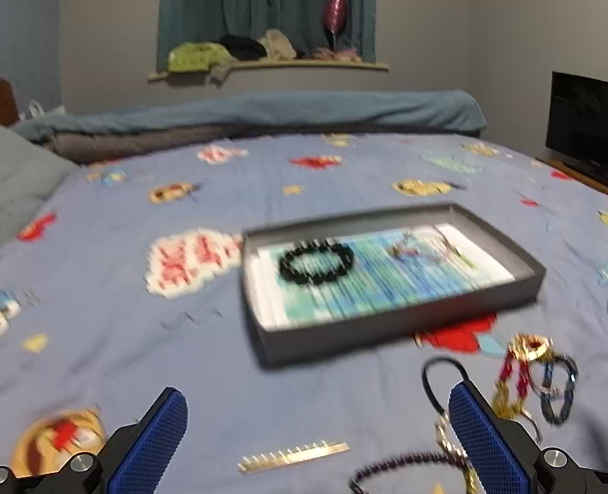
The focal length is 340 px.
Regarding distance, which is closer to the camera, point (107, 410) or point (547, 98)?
point (107, 410)

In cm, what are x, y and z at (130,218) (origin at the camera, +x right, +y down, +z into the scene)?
(-30.7, -5.9, 55.3)

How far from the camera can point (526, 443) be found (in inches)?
2.44

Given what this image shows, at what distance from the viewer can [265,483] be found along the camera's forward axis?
6.48 inches

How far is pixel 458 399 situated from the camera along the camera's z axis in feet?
0.311

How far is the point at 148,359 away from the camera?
0.263 m

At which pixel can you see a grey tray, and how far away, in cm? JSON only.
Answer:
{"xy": [398, 331], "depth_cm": 27.0}

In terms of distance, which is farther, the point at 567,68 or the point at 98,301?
the point at 567,68

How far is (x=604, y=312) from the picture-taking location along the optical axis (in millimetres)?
268

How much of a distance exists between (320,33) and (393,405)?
9.890ft

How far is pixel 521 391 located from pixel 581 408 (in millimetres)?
56

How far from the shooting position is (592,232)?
0.457 m

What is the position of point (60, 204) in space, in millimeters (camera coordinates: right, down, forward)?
(-550, -116, 634)

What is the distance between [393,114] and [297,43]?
1.823 metres

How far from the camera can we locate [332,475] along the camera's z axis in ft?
0.552

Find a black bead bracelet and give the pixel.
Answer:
[317, 262]

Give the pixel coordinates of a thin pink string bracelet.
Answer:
(431, 249)

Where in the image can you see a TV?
(606, 131)

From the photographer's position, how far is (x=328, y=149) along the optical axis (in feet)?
3.058

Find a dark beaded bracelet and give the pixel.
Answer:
[411, 490]

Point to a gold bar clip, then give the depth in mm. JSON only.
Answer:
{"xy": [295, 455], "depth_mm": 183}

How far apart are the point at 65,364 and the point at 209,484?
19.1 cm

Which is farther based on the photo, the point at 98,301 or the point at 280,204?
the point at 280,204
